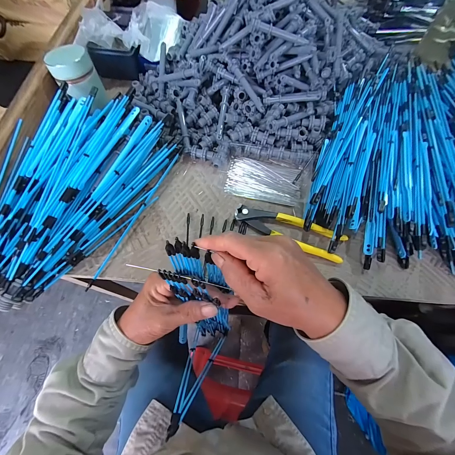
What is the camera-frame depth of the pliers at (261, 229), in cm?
37.1
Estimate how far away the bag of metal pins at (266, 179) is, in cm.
42.5
